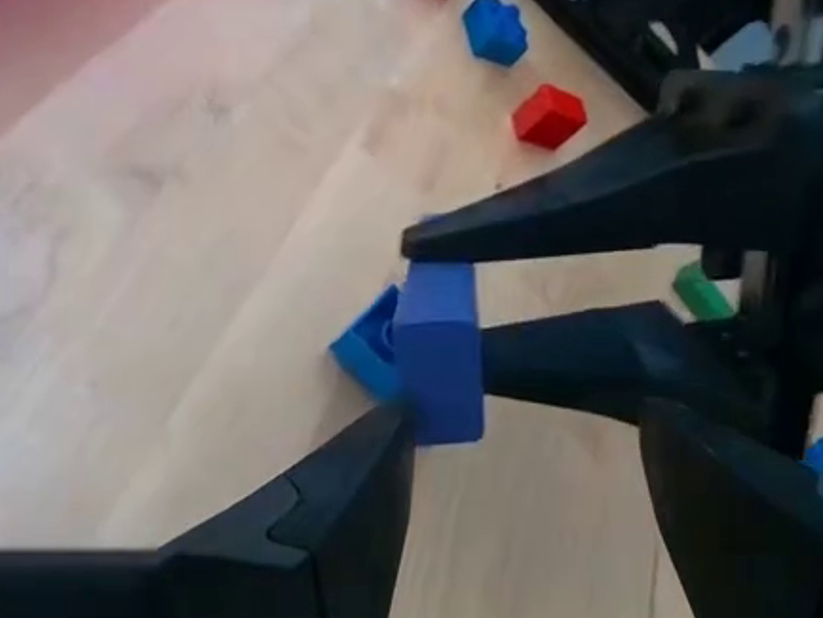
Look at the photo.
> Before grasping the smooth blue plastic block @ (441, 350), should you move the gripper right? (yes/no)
No
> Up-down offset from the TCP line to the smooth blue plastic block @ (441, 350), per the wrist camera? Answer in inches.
0.6 inches up
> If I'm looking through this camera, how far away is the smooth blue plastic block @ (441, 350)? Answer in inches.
About 4.2 inches
